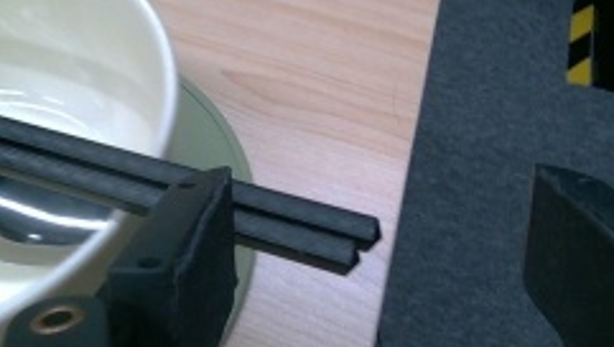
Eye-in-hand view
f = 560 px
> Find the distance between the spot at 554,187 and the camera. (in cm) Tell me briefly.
8.7 centimeters or so.
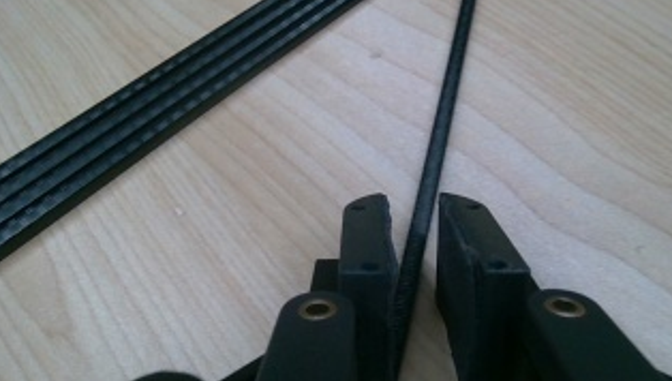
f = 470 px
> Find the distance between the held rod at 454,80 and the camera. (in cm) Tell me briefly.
13.7 centimeters or so.
